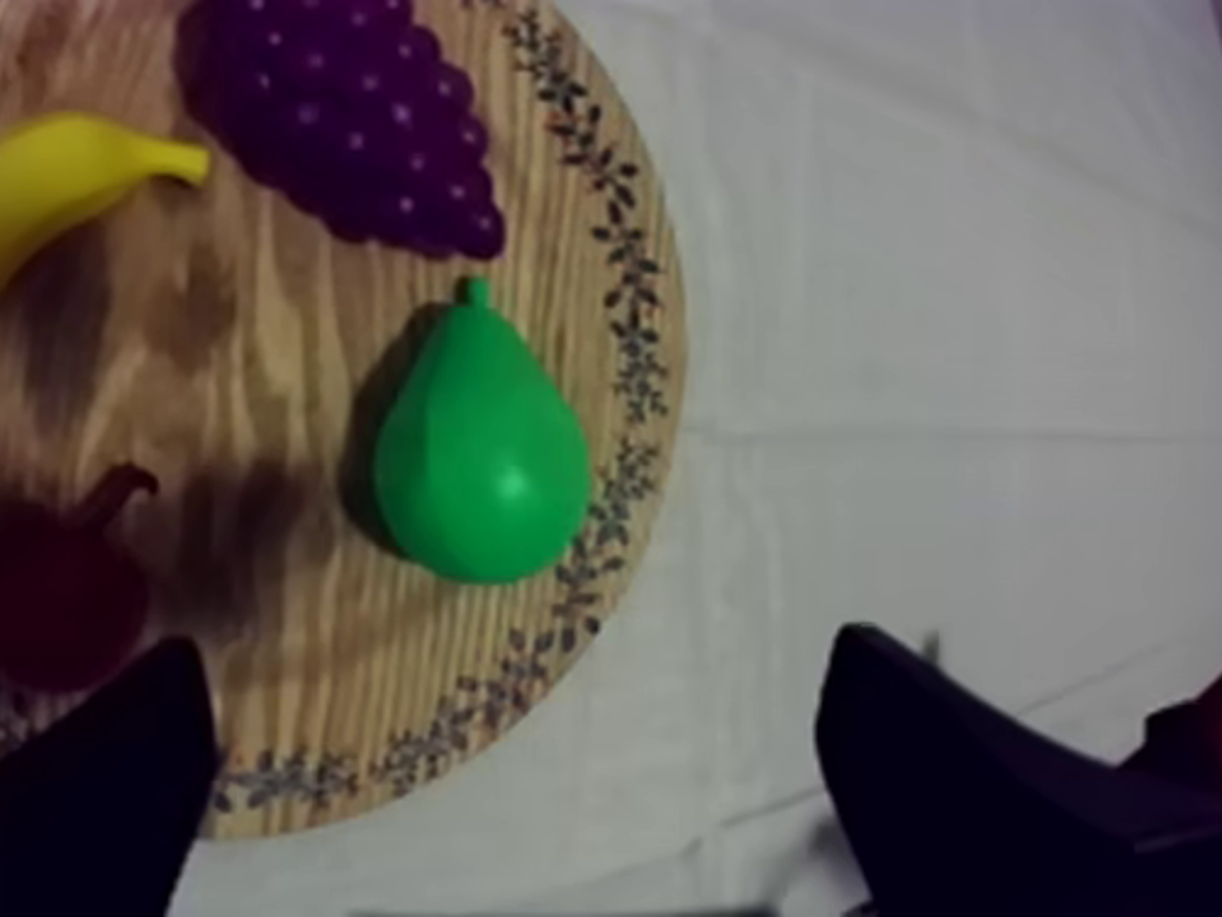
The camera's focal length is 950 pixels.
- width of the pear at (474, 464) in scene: 6.5 cm
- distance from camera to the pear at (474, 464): 26.3 cm
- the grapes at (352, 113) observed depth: 25.2 cm
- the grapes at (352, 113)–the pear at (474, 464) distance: 10.6 cm
